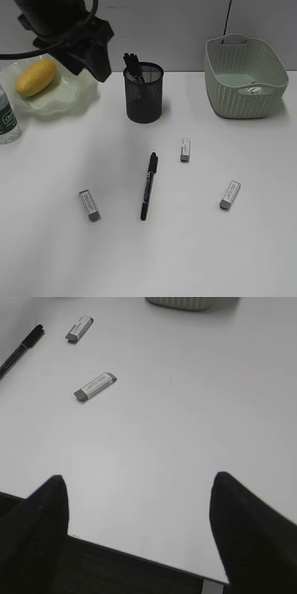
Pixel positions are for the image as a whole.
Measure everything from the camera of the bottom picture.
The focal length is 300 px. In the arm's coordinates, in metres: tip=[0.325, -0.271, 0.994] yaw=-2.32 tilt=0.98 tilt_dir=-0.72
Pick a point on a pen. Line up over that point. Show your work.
Pen: at (13, 357)
Where the gripper would land: (149, 572)
Offset right in the picture ≈ -0.192 m
Offset up in the picture ≈ 0.296 m
Picture right, in the arm's axes = (cos(yaw), sin(yaw)) = (cos(-2.32), sin(-2.32)) = (-0.681, -0.732)
Picture up, in the arm's axes = (-sin(yaw), cos(yaw)) = (0.732, -0.681)
Move = offset right * picture right + offset up * picture up = -0.192 * (-0.681, -0.732) + 0.296 * (0.732, -0.681) = (0.347, -0.061) m
New position = tip + move = (0.325, -0.271) + (0.347, -0.061) = (0.672, -0.332) m
Distance to move = sqrt(0.347^2 + (-0.061)^2) = 0.352 m
Lined up before the move (within 0.02 m)? 0.352 >= 0.02, so no
